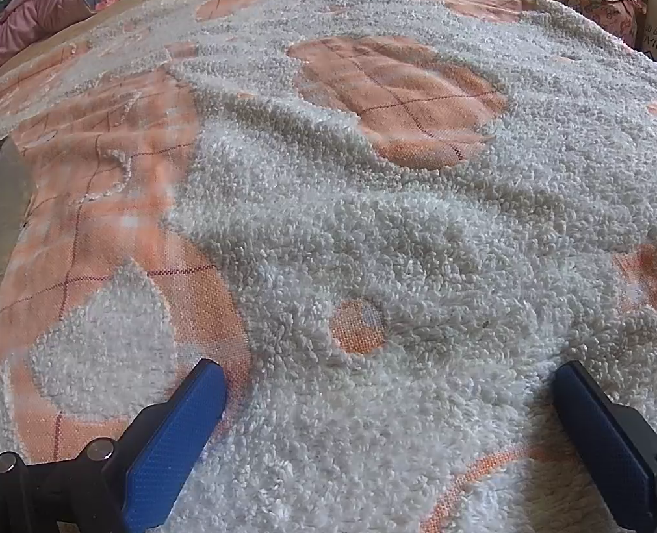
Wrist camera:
Could you tell me how far apart the point at (609, 64) and the point at (365, 500) really are?
roughly 26 centimetres
I need the actual distance from the point at (214, 82) to the point at (498, 150), not the on-screen one.
roughly 17 centimetres
How do the point at (214, 82) and the point at (554, 195) compare, which is closer to the camera?
the point at (554, 195)
what is the distance from camera to the point at (609, 64) minus the distance to the point at (365, 500)
roughly 10 centimetres
From the camera's point of view, which is nearer: the point at (498, 150) or the point at (347, 326)?
the point at (347, 326)
I'm wondering how far the point at (158, 248) is from the point at (347, 326).
roughly 7 centimetres
